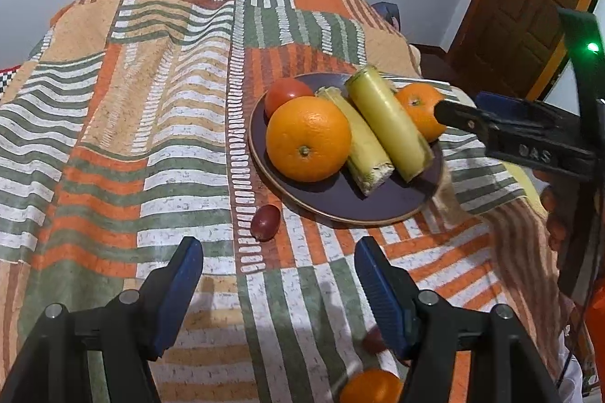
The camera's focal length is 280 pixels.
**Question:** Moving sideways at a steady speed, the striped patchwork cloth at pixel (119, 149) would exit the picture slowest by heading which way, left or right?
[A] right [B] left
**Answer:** [A]

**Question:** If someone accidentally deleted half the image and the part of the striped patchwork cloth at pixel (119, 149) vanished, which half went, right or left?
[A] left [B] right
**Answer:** [A]

